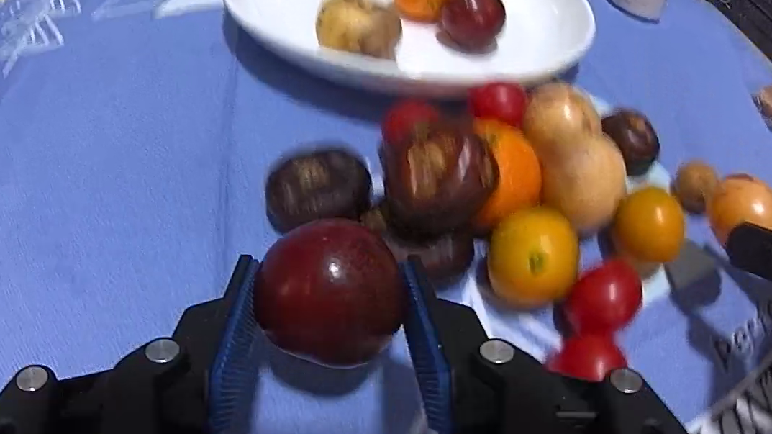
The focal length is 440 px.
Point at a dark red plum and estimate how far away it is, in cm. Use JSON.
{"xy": [329, 291], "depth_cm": 9.5}
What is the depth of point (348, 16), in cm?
21.4
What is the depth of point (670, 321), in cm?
14.4
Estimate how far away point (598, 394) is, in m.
0.06
